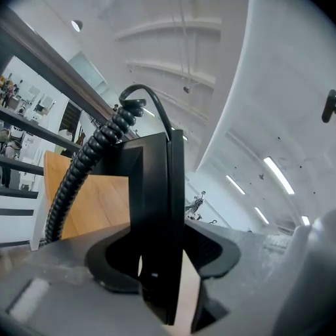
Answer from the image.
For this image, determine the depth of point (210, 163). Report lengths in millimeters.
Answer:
About 5620 millimeters from the camera.
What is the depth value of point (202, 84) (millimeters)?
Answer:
Maybe 2478 millimeters.
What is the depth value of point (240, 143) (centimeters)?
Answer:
Its depth is about 316.1 centimeters.
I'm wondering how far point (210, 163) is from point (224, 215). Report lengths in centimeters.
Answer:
Approximately 306.6 centimeters.
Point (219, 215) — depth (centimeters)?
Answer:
482.4 centimeters, roughly.
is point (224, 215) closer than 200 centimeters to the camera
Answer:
no
